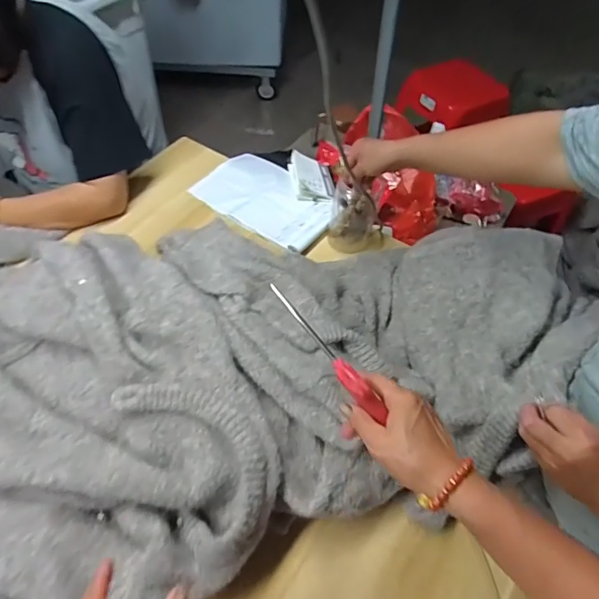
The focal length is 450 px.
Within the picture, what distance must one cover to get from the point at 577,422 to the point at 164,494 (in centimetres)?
45.6

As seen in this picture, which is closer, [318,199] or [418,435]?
[418,435]

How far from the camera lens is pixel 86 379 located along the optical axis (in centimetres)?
58.7

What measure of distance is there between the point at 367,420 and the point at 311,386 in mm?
139

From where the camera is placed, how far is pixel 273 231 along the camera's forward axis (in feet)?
2.971

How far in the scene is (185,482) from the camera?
0.536m

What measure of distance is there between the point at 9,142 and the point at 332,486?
0.940 meters

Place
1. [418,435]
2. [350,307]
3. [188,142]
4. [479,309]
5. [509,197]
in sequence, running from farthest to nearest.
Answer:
[509,197]
[188,142]
[350,307]
[479,309]
[418,435]

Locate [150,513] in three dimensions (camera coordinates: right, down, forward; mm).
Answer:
(-179, 257, 542)

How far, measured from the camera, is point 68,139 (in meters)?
0.852

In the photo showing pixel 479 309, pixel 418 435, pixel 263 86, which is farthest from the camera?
pixel 263 86

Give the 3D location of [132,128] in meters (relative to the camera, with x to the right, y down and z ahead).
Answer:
(-0.341, -0.350, 0.923)

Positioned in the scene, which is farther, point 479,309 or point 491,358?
point 479,309

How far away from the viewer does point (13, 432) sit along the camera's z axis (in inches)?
22.27

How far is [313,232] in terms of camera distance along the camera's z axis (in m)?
0.890

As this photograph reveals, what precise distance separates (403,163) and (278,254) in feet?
0.854

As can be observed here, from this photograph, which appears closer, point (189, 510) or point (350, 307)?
point (189, 510)

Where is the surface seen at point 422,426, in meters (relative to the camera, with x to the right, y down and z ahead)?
(0.108, 0.112, 0.399)

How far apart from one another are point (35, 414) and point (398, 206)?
2.709 ft

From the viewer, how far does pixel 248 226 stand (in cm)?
91.2

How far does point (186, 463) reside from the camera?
56.3cm

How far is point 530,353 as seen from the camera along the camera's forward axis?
629mm

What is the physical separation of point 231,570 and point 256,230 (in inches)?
23.47
